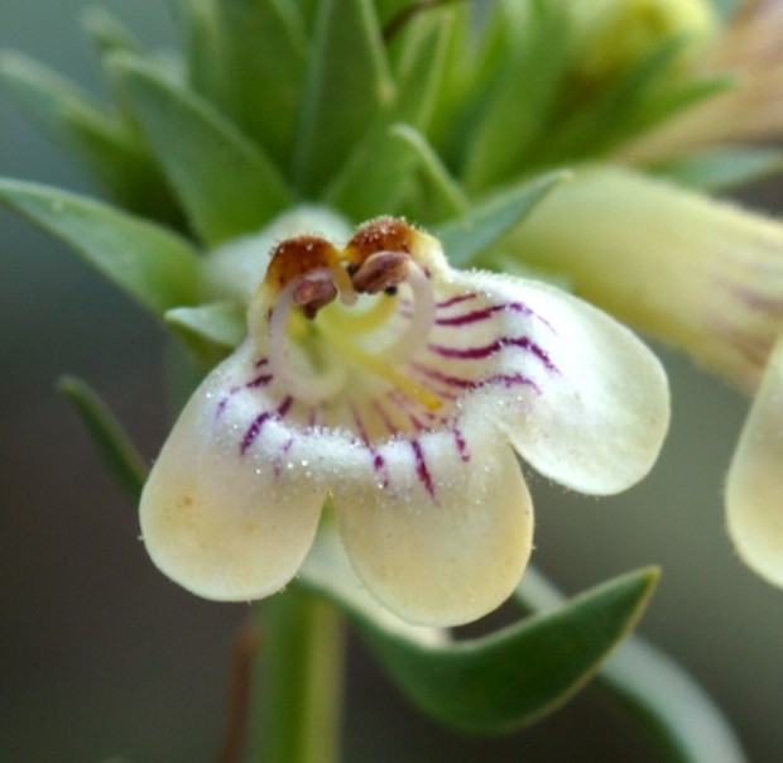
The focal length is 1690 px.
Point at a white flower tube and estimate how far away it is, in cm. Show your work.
Position in the image: (402, 431)
Edge pixels: (140, 507), (656, 359)
Apparent size = sqrt((656 - 140)^2 + (507 - 359)^2) = 537 px
Physical size ≈ 1.1 cm
Depth = focal length * physical size / apparent size = 1690 * 1.1 / 537 = 3.5 cm
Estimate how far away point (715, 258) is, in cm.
4.2
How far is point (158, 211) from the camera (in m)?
0.046
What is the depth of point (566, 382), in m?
0.034
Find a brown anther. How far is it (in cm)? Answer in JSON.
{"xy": [382, 272], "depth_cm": 3.6}
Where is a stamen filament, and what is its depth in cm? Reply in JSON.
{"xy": [284, 369], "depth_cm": 3.5}
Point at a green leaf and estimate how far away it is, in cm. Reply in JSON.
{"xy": [489, 661], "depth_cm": 3.7}
